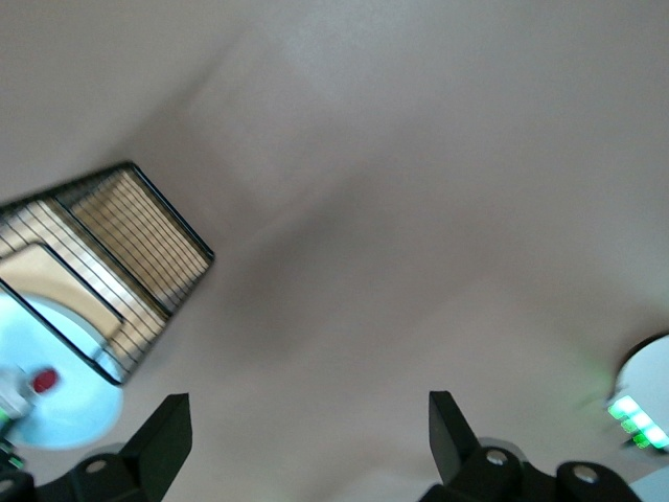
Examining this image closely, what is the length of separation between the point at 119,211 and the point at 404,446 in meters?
0.55

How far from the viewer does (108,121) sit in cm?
46.6

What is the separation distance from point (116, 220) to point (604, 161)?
545 mm

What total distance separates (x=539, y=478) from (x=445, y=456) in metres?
0.03

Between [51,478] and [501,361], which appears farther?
[51,478]

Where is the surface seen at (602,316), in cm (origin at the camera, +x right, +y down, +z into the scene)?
(36.7, 8.8, 55.5)

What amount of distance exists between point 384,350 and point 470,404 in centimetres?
17.1

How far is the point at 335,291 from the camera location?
54.9cm

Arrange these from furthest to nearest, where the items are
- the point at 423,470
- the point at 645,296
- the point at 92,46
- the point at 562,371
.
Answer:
the point at 423,470
the point at 562,371
the point at 645,296
the point at 92,46

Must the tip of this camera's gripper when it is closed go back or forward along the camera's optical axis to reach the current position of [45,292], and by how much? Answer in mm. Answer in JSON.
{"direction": "forward", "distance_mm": 208}

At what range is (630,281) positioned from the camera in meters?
0.53

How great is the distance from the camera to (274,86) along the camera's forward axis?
17.60 inches

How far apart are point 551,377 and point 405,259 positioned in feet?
0.98

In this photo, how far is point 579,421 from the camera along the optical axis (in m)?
0.63

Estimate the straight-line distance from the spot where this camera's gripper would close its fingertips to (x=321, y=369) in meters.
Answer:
0.46

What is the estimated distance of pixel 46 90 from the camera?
0.45 meters

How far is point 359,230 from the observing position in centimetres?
51.3

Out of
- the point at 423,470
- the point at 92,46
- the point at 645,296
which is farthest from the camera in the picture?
the point at 423,470

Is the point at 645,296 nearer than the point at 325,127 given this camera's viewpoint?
No

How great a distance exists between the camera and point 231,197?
49.9cm

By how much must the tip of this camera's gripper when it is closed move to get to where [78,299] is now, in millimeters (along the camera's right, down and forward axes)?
(-230, -16, 210)

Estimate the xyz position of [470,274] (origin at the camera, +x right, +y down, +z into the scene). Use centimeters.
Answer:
(17.7, 2.9, 53.4)

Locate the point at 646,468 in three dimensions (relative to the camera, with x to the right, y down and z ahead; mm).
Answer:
(517, 360, 671)

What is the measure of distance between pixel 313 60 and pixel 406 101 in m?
0.11

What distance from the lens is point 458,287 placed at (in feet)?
1.78

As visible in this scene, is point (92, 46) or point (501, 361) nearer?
point (92, 46)

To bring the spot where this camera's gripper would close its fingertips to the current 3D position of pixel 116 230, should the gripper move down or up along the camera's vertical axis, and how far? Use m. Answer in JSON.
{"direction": "up", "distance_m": 0.082}
